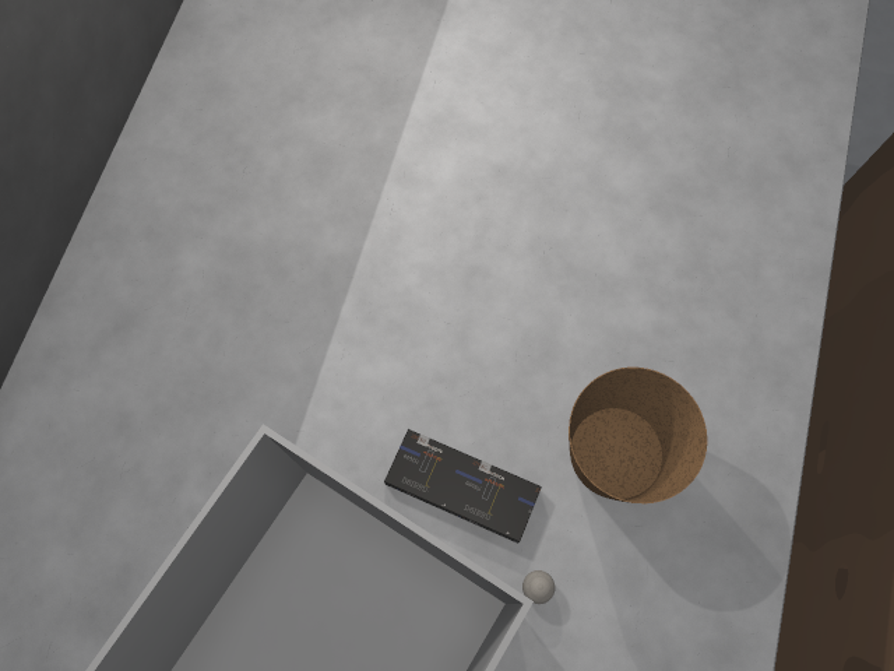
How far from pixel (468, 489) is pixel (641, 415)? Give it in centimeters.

20.2

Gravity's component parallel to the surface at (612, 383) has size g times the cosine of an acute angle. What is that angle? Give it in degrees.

9

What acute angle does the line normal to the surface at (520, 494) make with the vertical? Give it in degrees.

0

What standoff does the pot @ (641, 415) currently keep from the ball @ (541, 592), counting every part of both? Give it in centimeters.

9.2

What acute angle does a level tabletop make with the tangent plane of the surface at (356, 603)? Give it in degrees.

0

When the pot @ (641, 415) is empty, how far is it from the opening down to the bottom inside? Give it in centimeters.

10.1

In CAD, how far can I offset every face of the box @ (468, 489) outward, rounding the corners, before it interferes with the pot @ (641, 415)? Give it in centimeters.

3.8

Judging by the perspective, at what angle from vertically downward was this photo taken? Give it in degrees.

18

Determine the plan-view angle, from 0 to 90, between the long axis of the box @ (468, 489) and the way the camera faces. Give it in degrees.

66

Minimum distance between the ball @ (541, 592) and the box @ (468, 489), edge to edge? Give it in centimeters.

3.0

